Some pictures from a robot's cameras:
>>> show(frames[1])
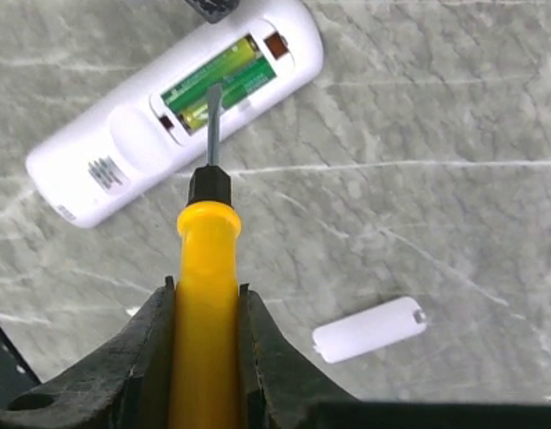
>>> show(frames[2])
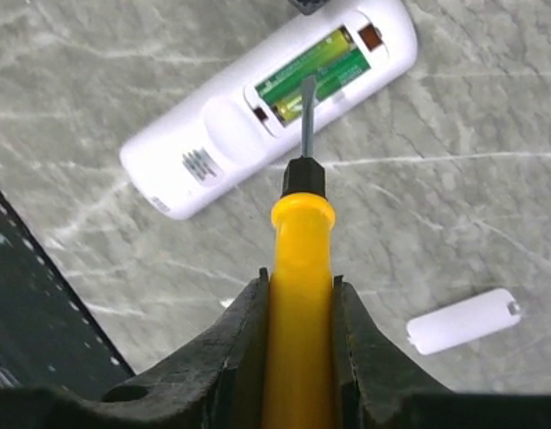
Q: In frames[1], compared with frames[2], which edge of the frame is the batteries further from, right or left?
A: right
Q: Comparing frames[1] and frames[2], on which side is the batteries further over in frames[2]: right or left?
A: right
